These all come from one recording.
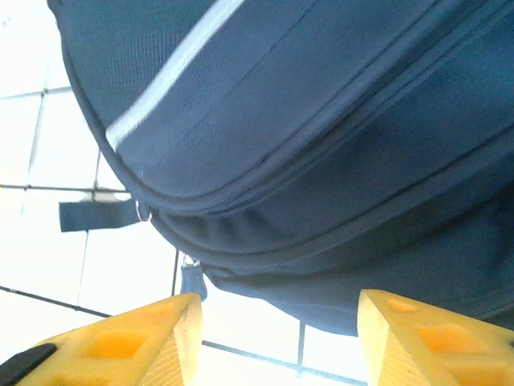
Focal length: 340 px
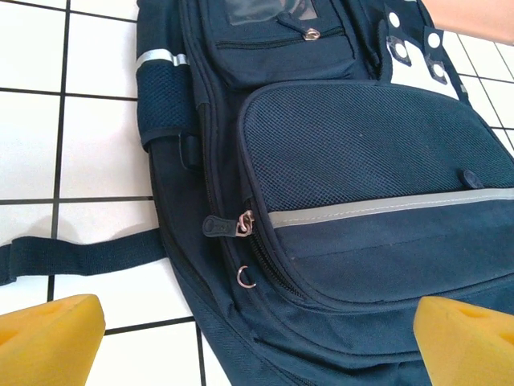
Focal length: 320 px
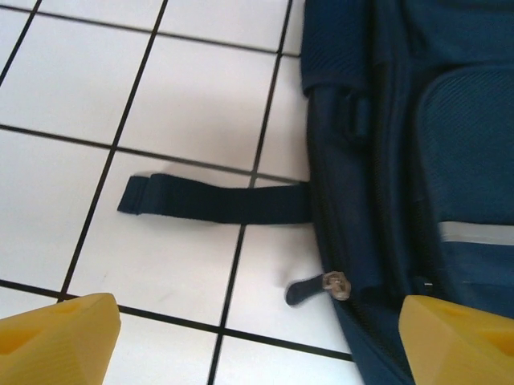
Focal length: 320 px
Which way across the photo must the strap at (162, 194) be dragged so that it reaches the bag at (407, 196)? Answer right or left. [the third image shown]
right

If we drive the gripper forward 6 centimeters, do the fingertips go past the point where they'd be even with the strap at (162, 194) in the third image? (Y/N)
N

